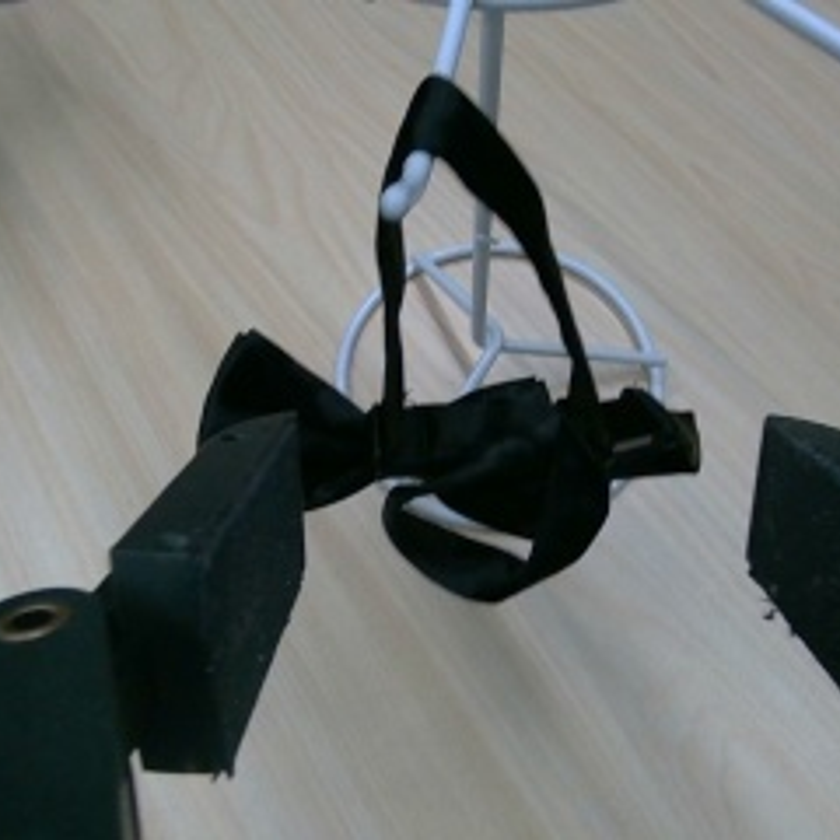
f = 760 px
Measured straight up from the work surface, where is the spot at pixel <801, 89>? 0 millimeters.
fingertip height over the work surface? 178 millimeters.
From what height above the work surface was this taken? 282 millimeters.
